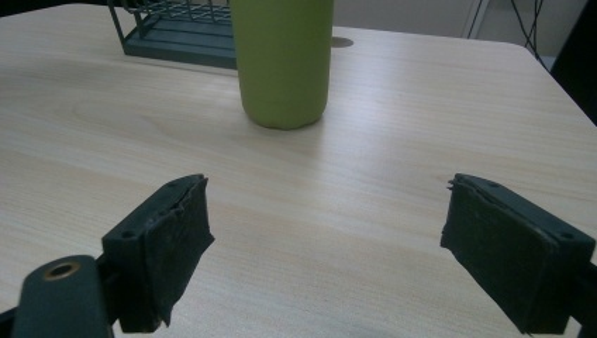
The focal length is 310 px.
Distance of the point at (x=141, y=45) from the lens? -> Looks like 356 mm.
What depth does the camera see the point at (x=65, y=196) at? -> Roughly 177 mm.
Camera-to-point at (x=40, y=290) range? -> Roughly 52 mm from the viewpoint.
Guess how far the point at (x=485, y=55) is from the lens. -> Somewhere near 387 mm.
Tell me the distance from the camera to the point at (x=299, y=254). -> Depth: 149 mm.
